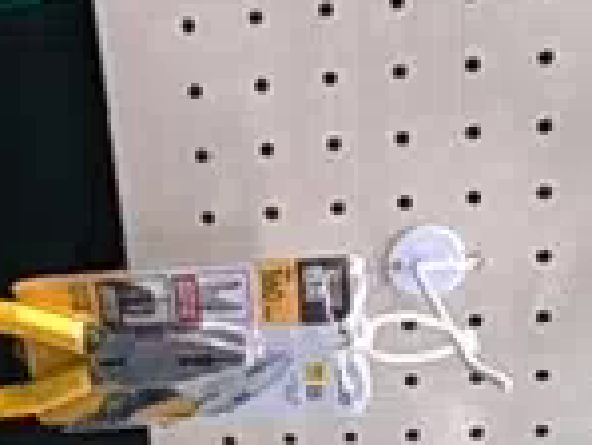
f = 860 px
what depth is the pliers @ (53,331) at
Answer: I'd estimate 33.0 cm.
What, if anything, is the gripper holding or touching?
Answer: No gripper is clearly visible, and nothing can be seen being held.
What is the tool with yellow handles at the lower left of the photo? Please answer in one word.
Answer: Pliers
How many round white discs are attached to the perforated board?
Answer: One disc
